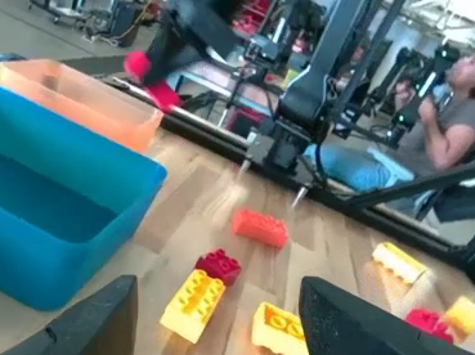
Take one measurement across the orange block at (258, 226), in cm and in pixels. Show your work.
Physical size ~ 6.9 cm
Edge pixels: (233, 218), (288, 236)
Apparent size = sqrt((288 - 233)**2 + (236 - 218)**2) = 58 px
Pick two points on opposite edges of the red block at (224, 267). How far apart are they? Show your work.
Physical size ~ 3.6 cm
Edge pixels: (204, 256), (237, 275)
Apparent size = sqrt((237 - 204)**2 + (275 - 256)**2) = 38 px
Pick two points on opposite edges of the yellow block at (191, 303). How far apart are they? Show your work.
Physical size ~ 3.2 cm
Edge pixels: (176, 294), (212, 315)
Apparent size = sqrt((212 - 176)**2 + (315 - 294)**2) = 42 px
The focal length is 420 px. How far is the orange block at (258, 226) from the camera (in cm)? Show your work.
Distance from the camera = focal length * physical size / apparent size = 420 * 6.9 / 58 = 50.0 cm
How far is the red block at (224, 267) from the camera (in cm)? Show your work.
Distance from the camera = focal length * physical size / apparent size = 420 * 3.6 / 38 = 39.8 cm
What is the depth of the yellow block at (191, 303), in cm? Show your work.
Distance from the camera = focal length * physical size / apparent size = 420 * 3.2 / 42 = 32.0 cm
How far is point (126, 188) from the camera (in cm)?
42.2
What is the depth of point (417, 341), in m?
0.07
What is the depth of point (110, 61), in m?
3.68
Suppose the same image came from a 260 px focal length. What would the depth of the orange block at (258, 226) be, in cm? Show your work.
Distance from the camera = focal length * physical size / apparent size = 260 * 6.9 / 58 = 30.9 cm
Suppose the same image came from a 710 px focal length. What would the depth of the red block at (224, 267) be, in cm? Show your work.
Distance from the camera = focal length * physical size / apparent size = 710 * 3.6 / 38 = 67.3 cm
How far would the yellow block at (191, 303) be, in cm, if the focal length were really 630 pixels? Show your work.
Distance from the camera = focal length * physical size / apparent size = 630 * 3.2 / 42 = 48.0 cm
